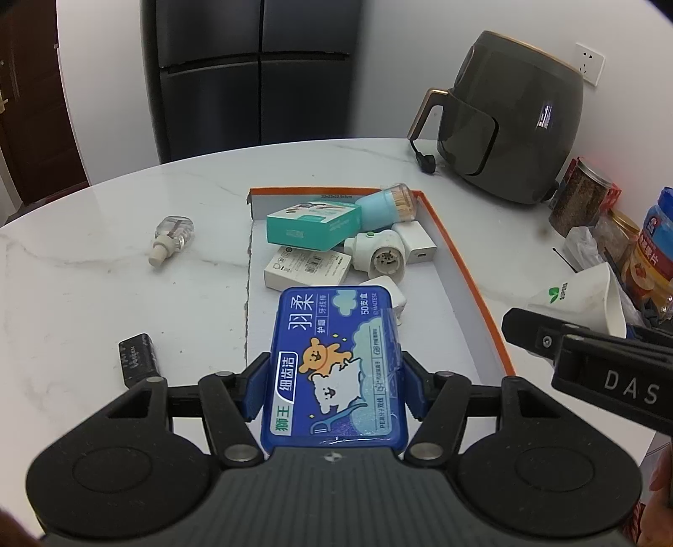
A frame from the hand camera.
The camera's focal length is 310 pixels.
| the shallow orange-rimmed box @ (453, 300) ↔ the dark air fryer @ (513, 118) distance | 0.328m |
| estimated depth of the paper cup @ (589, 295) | 0.100m |
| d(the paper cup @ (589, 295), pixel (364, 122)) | 1.410m |
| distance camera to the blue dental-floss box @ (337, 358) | 0.127m |
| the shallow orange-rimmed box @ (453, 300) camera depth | 0.331m |
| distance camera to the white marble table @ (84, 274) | 0.310m |
